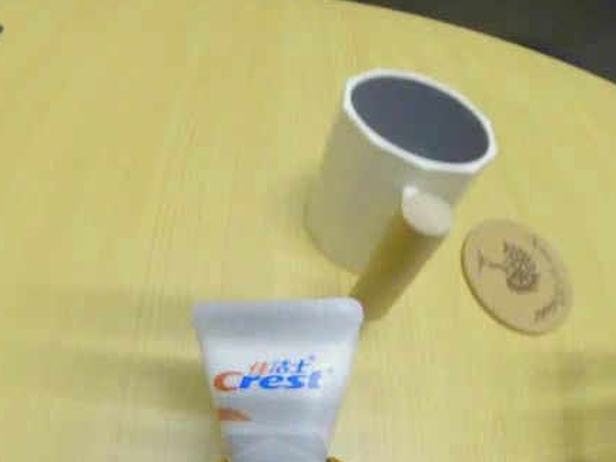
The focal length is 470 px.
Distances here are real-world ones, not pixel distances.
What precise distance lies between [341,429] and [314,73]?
0.346m

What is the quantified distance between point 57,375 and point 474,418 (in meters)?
0.237

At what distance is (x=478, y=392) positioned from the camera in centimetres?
24.6

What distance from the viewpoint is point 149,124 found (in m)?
0.330

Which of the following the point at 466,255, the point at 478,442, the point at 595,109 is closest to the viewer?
the point at 478,442

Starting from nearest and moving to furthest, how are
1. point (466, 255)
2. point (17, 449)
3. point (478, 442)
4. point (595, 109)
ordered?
point (17, 449), point (478, 442), point (466, 255), point (595, 109)

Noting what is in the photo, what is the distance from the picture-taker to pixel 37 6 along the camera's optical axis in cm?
45.8

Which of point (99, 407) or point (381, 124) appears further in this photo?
point (381, 124)

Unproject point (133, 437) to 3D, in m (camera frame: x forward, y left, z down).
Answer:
(0.192, 0.086, 0.114)

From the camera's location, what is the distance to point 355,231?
0.256 m

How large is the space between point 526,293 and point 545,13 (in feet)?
1.646

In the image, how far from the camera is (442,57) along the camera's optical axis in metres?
0.489

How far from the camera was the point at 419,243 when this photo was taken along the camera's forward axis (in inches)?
7.34

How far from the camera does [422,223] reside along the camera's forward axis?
0.184 m

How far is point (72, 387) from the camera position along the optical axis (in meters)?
0.201

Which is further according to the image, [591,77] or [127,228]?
[591,77]

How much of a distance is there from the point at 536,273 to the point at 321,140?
0.200m

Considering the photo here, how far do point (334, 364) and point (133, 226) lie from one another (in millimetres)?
189

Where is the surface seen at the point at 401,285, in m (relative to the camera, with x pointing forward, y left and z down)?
(0.217, -0.046, 0.029)

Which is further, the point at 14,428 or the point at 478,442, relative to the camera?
the point at 478,442

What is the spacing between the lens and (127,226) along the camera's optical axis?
270 mm

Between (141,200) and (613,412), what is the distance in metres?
0.373

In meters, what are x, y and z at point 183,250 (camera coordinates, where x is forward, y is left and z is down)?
(0.267, 0.075, 0.012)
